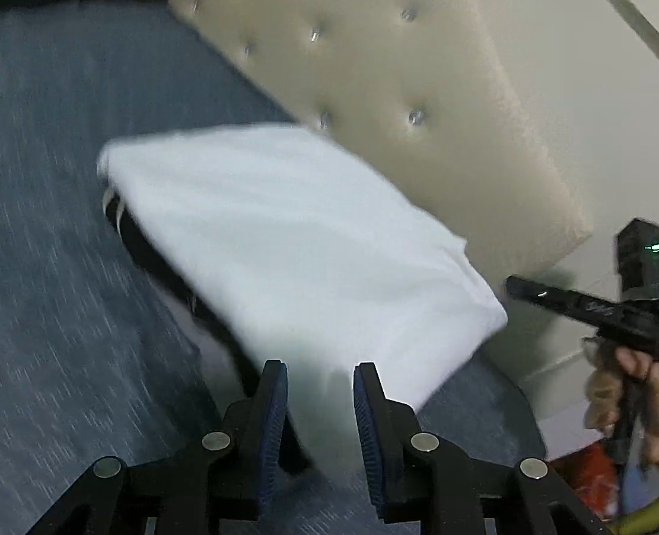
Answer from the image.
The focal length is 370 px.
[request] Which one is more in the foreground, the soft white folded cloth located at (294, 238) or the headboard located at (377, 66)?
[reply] Looks like the soft white folded cloth.
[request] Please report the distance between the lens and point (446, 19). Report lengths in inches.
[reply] Around 13.9 in.
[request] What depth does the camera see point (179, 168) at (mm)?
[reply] It's about 273 mm away.
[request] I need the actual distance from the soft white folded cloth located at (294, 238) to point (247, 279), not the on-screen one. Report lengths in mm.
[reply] Roughly 56 mm in a straight line.
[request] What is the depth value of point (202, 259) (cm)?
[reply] About 20.0 cm from the camera.
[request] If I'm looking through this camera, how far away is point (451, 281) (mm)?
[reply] The depth is 273 mm.
